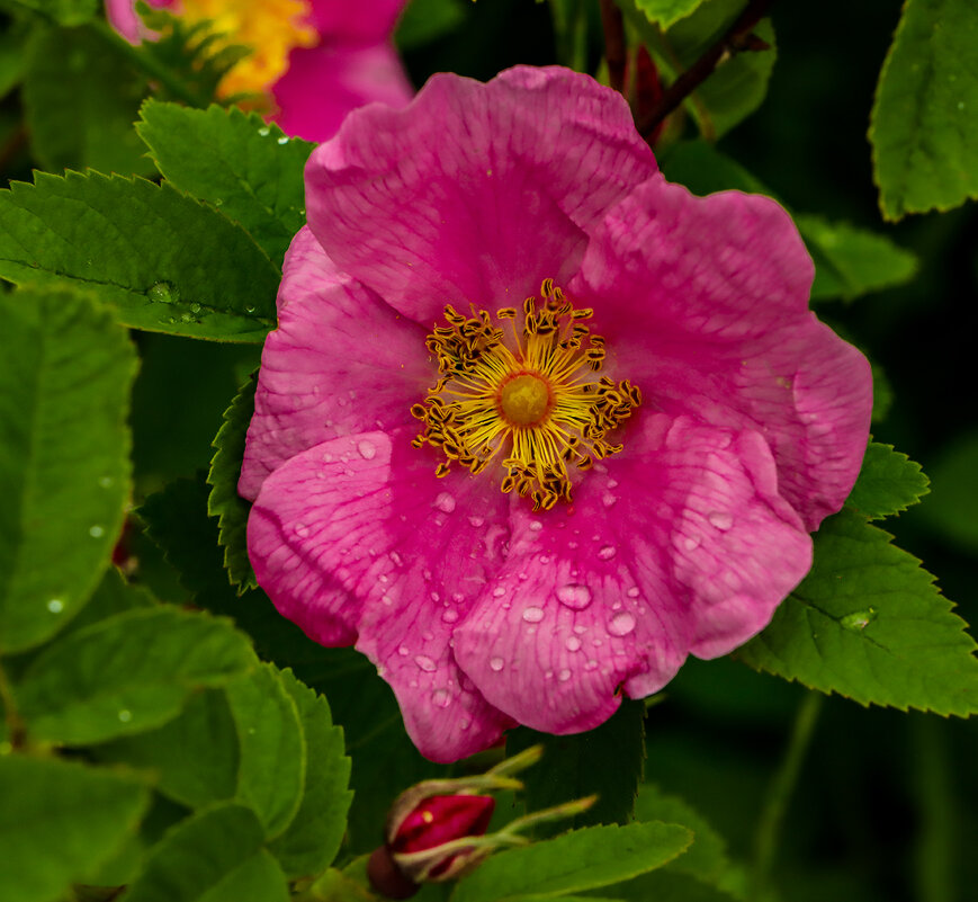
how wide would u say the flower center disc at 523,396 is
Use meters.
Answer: 0.019 meters
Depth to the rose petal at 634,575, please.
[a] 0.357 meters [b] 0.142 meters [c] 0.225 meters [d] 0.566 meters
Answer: b
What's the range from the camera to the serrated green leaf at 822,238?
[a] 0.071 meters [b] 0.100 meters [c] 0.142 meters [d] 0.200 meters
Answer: d
